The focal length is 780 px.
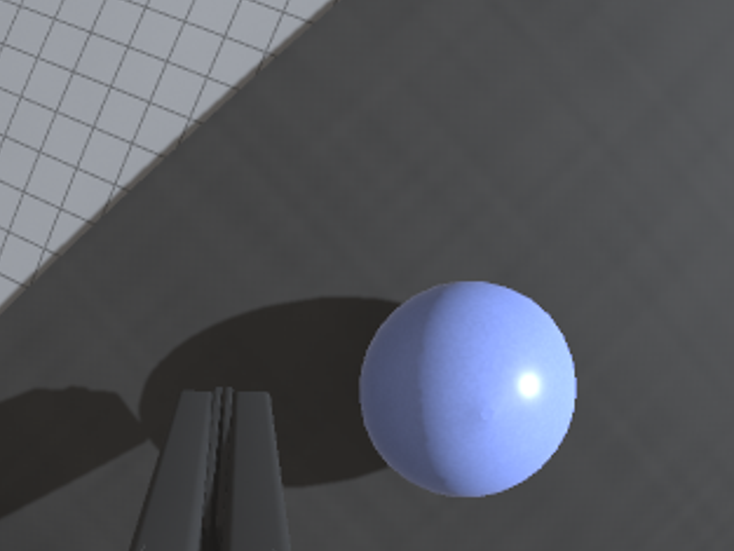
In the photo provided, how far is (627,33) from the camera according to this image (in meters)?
0.159

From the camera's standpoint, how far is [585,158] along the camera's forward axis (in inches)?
6.31

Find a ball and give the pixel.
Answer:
(467, 388)

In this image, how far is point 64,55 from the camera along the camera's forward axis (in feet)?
0.518

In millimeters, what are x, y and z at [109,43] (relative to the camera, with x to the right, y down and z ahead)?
(-56, -51, 158)

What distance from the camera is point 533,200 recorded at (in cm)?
16.0

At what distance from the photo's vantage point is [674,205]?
0.530ft

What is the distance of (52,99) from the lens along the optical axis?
15.8 centimetres

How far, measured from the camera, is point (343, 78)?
0.517 ft

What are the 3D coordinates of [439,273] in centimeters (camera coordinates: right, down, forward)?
(1.5, 0.0, 16.1)

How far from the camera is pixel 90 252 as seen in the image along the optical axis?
0.158 metres
